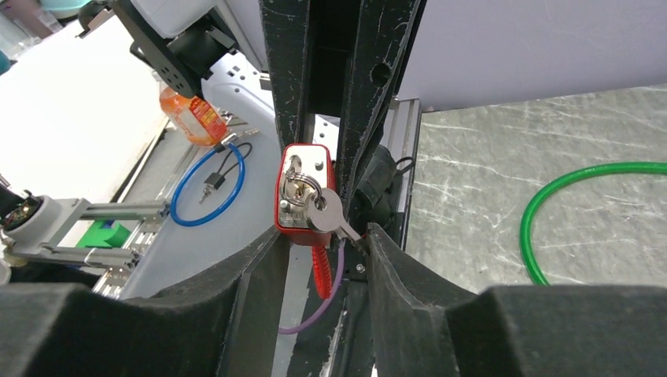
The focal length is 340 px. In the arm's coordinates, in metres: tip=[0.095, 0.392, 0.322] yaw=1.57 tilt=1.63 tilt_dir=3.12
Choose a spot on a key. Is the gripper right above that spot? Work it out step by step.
Key: at (327, 221)
Going straight down, the gripper lands at: (326, 229)
Gap right in the image ≈ 0.012 m
Gap up in the image ≈ -0.019 m (as if seen from straight overhead; perspective puts the point's pixel above the landing spot)
Image right, in the arm's axes = (cos(yaw), sin(yaw)) = (cos(1.57), sin(1.57)) = (0.001, 1.000)
Image up, in the arm's axes = (-sin(yaw), cos(yaw)) = (-1.000, 0.001)
Move = gap right * image right + gap up * image up = 0.012 * (0.001, 1.000) + (-0.019) * (-1.000, 0.001) = (0.019, 0.012) m
New position = tip + move = (0.095, 0.392) + (0.019, 0.012) = (0.114, 0.404) m
Length of the move = sqrt(0.019^2 + 0.012^2) = 0.022 m
Lined up (within 0.02 m)? 0.022 >= 0.02, so no
